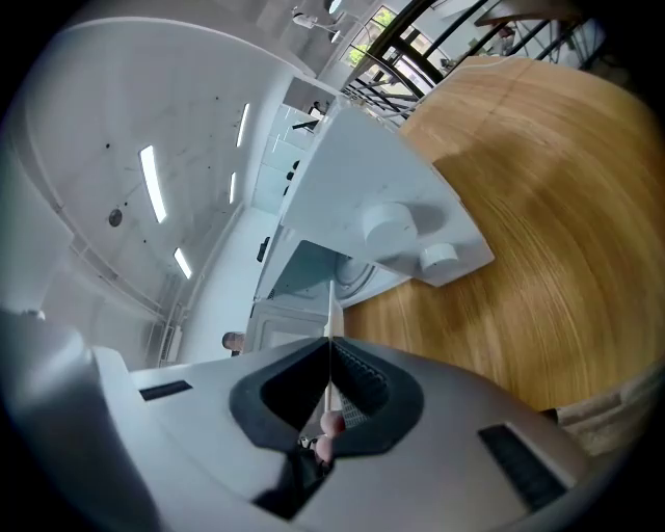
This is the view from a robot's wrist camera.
(1) distance camera pixel (316,269)
(1) 0.14 meters
(2) 0.51 meters
(3) 0.27 meters
Solution: (2) 0.51 meters
(2) How far does the camera sit from pixel (208,141)?
(1) 1.23 meters
(2) 1.80 meters
(3) 2.64 meters
Solution: (3) 2.64 meters
(3) Estimate the distance between the camera and pixel (223,177).
(1) 4.07 meters
(2) 2.34 meters
Solution: (1) 4.07 meters
(4) Work out which of pixel (215,135) and pixel (246,142) is closer to the camera.
(1) pixel (215,135)
(2) pixel (246,142)
Solution: (1) pixel (215,135)
(5) From the viewpoint of this shot, is pixel (405,337) under 0.5 meters away?
(1) Yes
(2) No
Solution: (1) Yes
